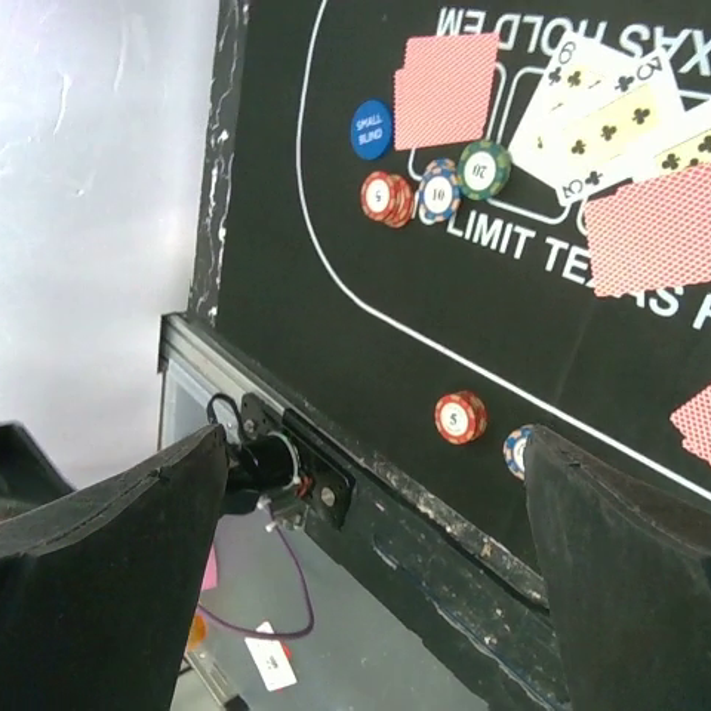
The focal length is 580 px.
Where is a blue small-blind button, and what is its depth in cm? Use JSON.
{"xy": [371, 129], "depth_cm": 50.1}
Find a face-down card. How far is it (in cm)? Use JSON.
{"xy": [445, 89], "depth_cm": 44.6}
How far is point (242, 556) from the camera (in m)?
0.796
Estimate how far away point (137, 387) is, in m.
0.856
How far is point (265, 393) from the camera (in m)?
0.690
